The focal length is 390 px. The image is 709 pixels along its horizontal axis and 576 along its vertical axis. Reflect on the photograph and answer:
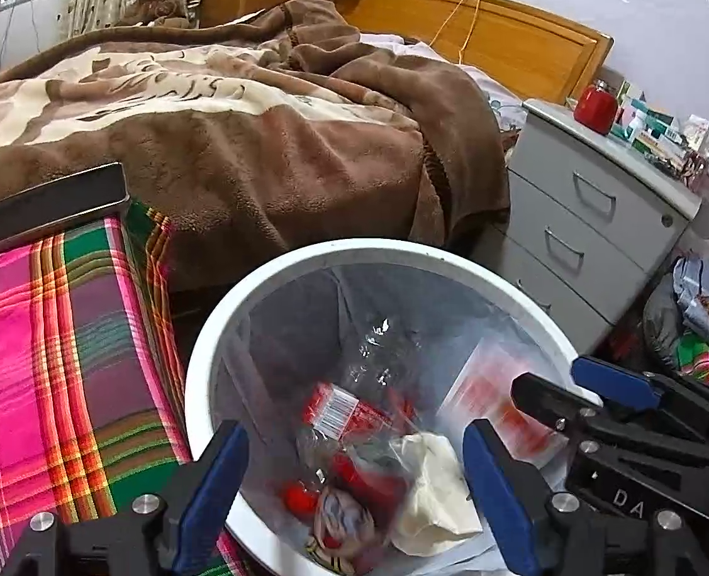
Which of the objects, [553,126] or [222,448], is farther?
[553,126]

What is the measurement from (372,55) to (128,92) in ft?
1.82

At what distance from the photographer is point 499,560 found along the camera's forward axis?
0.15 metres

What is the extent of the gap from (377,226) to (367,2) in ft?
4.42

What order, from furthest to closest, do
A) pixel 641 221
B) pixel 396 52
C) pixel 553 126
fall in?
1. pixel 396 52
2. pixel 553 126
3. pixel 641 221

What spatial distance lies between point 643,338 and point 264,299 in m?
0.49

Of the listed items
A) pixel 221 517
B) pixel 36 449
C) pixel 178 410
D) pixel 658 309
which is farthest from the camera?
pixel 658 309

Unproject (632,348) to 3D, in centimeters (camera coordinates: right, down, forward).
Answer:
(39.7, 7.7, 44.5)

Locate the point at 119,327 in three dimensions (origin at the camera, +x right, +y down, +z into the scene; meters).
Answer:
(-0.133, 0.020, 0.190)

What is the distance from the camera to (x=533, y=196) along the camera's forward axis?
0.72 m

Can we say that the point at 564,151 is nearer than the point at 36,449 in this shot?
No

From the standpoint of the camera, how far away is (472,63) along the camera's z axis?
1069mm

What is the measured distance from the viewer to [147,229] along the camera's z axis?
1.106 feet

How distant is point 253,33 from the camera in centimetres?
116.5

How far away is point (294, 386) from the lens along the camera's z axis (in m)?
0.29

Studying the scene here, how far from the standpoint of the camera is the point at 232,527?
0.12 m

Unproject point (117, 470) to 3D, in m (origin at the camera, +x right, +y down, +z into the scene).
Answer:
(-0.107, 0.078, 0.135)

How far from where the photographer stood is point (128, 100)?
2.086 ft

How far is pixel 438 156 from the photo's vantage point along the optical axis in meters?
0.65

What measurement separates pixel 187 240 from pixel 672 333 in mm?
656

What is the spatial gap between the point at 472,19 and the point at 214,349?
1333 millimetres

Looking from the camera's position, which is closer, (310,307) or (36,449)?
(36,449)

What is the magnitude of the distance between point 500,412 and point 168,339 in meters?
0.24
